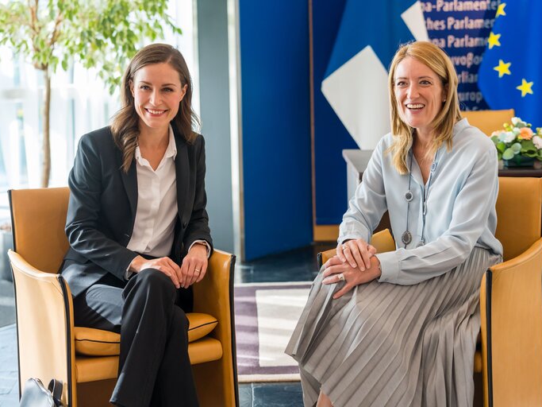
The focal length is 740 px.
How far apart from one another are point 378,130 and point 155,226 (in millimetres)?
3211

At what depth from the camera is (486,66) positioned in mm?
5630

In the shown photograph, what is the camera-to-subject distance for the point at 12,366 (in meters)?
3.52

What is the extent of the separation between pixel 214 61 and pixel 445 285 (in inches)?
128

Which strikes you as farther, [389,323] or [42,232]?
[42,232]

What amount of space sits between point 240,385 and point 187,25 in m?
2.96

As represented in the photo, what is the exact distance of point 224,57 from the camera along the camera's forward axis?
17.2 feet

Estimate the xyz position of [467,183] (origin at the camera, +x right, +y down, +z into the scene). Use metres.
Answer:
(0.64, -0.07, 2.44)

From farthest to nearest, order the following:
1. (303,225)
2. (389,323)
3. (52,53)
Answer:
(303,225)
(52,53)
(389,323)

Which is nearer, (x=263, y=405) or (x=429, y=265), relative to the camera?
(x=429, y=265)

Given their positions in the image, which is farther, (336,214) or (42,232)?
(336,214)

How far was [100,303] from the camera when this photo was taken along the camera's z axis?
2501mm

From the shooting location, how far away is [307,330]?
7.82ft

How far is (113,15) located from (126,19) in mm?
185

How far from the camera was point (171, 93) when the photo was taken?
270 centimetres

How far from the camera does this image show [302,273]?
16.6 feet

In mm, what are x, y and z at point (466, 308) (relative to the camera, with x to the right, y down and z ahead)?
(624, 333, 2370)

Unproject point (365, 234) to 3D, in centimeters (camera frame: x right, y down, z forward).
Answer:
(34, 11, 267)

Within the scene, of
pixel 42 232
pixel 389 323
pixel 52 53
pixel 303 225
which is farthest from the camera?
pixel 303 225

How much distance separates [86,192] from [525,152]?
7.69ft

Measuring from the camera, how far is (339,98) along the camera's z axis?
18.5 ft

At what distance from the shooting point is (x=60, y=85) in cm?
533

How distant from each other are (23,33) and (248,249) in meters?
2.11
